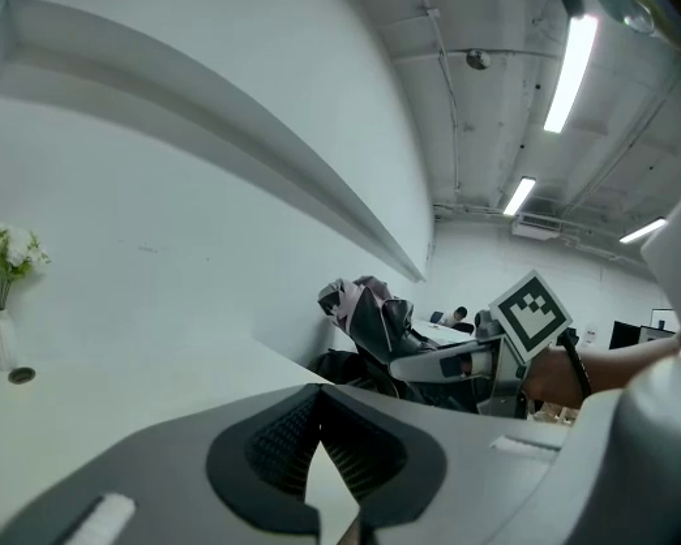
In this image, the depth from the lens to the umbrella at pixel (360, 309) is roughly 0.26 m.
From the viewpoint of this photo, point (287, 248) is 0.80 m away.
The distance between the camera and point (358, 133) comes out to 0.88 m.
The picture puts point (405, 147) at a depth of 1.68 m.
